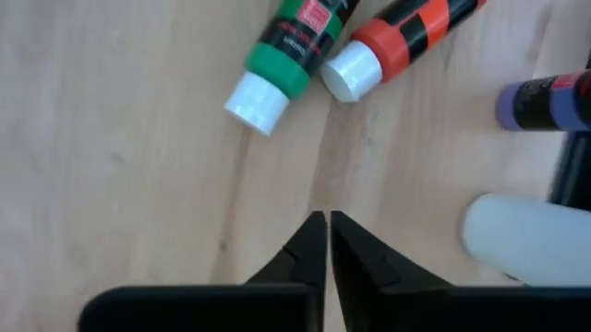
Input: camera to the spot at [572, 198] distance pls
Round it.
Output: 24 centimeters.
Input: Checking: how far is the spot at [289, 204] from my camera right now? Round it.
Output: 18 centimeters.
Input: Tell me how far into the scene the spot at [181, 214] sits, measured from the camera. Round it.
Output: 17 centimeters.
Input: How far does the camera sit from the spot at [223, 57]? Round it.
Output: 16 centimeters.
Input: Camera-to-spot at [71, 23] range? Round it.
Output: 15 centimeters.
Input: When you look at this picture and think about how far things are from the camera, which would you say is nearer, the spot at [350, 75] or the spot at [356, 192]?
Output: The spot at [350, 75].
